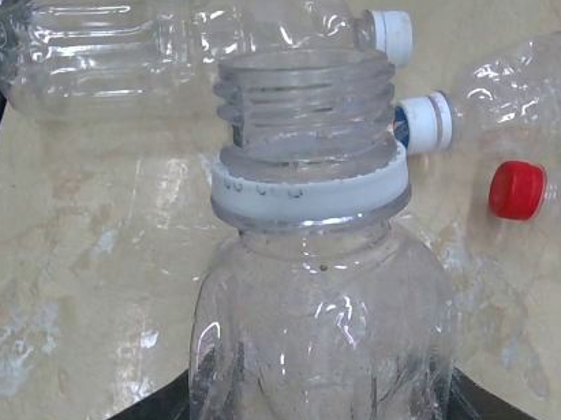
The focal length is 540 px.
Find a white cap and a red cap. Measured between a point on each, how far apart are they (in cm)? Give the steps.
White cap: pixel (392, 23), depth ≈ 28.4 cm
Red cap: pixel (516, 192), depth ≈ 28.5 cm
Gap across the image ≈ 11.2 cm
Depth gap = 28.5 - 28.4 = 0.1 cm
Total distance = sqrt(gap across the image^2 + depth gap^2) = sqrt(11.2^2 + 0.1^2) = 11.2 cm
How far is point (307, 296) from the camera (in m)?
0.091
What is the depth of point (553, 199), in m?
0.288
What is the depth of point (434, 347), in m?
0.100
